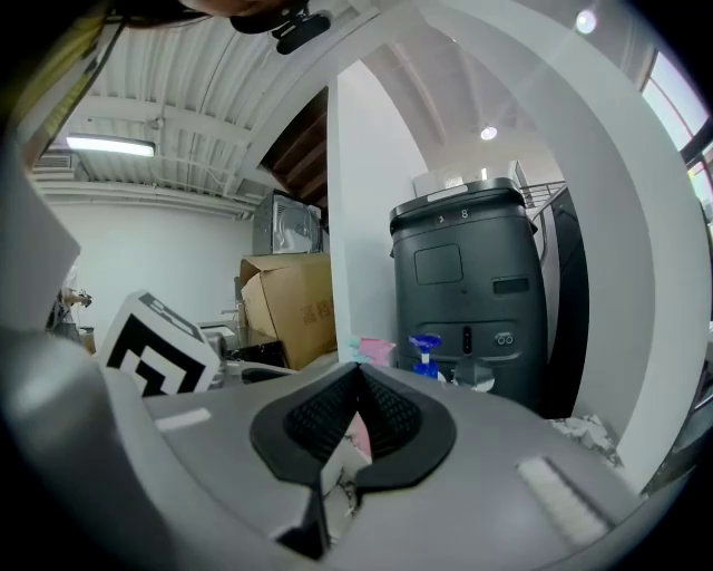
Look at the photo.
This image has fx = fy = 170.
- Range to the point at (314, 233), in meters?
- about 1.639 meters
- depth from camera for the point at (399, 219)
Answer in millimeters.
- about 593 millimeters
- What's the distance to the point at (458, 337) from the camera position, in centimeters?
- about 48.1 centimeters
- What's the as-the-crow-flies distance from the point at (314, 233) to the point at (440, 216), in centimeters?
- about 136.2 centimeters
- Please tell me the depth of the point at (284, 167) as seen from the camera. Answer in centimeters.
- about 182.4 centimeters
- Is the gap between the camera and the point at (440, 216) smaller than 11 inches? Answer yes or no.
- no
